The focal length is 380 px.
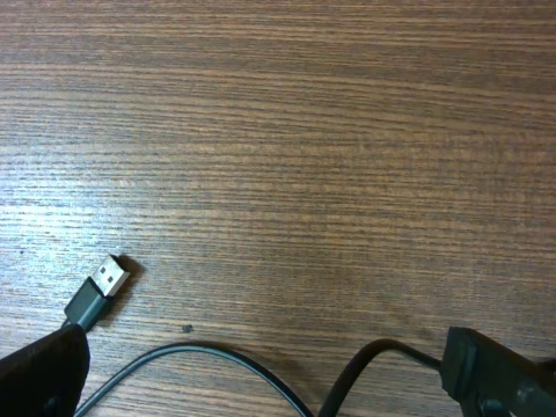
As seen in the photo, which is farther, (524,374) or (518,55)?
(518,55)

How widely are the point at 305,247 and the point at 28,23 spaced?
0.536ft

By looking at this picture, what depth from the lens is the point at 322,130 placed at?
0.491ft

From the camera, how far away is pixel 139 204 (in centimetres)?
15.5

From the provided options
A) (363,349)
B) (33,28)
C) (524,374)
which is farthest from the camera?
(33,28)

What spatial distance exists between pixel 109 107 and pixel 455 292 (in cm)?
15.9

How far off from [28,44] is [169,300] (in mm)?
135

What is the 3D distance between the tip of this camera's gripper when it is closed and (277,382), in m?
0.052

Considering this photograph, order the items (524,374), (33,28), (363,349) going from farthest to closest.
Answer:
(33,28)
(363,349)
(524,374)

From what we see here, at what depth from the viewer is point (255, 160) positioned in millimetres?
151

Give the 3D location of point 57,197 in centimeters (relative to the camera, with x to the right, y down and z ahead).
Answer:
(-9.5, -0.5, 16.0)

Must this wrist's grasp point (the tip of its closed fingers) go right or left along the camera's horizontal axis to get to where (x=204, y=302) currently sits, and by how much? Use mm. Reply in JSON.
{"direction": "left", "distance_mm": 27}

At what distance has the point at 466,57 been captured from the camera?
14.7 centimetres

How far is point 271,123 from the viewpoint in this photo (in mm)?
152

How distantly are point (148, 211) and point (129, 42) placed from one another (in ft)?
0.249

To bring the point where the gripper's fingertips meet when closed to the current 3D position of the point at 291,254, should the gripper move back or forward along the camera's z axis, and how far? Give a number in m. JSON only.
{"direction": "forward", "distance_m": 0.051}

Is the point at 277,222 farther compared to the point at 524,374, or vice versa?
the point at 277,222

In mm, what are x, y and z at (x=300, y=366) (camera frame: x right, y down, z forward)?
(9, 60, 141)

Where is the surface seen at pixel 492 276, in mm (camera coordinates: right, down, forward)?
(78, 25, 137)

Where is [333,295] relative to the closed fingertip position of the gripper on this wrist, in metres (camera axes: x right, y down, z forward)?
(0.023, -0.001, 0.048)

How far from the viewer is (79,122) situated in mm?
162

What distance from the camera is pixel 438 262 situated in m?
0.140

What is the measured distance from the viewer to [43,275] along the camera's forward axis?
15.7cm

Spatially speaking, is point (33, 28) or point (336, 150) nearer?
point (336, 150)

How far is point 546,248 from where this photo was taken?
0.136 m

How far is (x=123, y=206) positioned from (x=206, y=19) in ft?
0.288

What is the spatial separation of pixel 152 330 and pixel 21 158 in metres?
0.097
